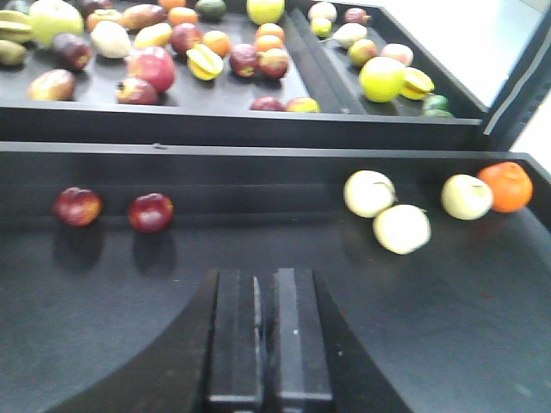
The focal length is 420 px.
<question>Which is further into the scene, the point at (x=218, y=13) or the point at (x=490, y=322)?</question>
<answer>The farther one is the point at (x=218, y=13).</answer>
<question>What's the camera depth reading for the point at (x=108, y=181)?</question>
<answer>About 27.5 inches.</answer>
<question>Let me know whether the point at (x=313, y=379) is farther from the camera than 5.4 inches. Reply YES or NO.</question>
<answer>NO</answer>
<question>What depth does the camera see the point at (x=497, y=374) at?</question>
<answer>Somewhere near 22.0 inches.</answer>
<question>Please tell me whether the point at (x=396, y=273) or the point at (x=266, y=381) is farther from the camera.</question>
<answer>I think the point at (x=396, y=273).</answer>
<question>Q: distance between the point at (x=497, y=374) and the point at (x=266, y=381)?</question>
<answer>Best guess: 23.8 inches.</answer>
